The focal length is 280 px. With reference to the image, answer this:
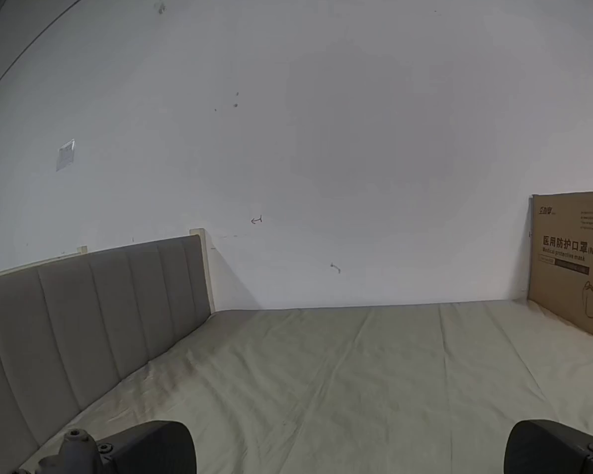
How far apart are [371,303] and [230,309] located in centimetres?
65.7

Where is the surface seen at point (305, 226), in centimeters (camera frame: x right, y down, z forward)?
(3.7, -4.3, 119.6)

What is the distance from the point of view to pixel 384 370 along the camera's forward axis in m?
0.598

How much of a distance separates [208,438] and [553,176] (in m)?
1.600

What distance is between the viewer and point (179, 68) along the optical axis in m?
1.280

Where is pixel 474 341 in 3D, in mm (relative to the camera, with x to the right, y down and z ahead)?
(514, 294, 662)

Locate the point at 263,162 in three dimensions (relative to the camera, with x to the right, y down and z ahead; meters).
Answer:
(-0.150, -0.324, 1.216)

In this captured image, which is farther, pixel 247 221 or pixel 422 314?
pixel 247 221

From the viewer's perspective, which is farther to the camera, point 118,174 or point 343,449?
point 118,174

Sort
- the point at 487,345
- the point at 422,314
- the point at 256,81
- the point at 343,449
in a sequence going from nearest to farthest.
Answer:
1. the point at 343,449
2. the point at 487,345
3. the point at 422,314
4. the point at 256,81

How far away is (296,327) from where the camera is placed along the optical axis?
0.956 meters

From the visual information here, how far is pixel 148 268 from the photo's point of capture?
85.5cm

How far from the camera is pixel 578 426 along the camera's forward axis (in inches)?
9.17

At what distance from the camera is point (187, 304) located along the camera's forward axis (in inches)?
41.28

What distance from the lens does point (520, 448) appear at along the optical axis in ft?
0.160

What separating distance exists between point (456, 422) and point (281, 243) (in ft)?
3.179

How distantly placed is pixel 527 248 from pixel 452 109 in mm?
721

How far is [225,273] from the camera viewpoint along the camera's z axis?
1284 mm

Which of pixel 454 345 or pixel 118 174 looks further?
pixel 118 174

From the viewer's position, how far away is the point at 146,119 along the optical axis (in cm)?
133.4

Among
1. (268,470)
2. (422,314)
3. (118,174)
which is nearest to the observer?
(268,470)

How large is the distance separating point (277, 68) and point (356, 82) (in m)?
0.364

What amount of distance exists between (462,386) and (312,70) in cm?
129.8
